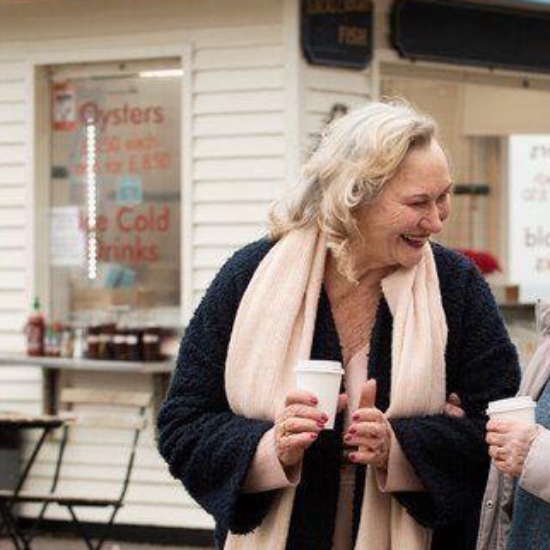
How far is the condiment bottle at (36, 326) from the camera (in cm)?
1085.9
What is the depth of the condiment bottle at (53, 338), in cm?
1083.6
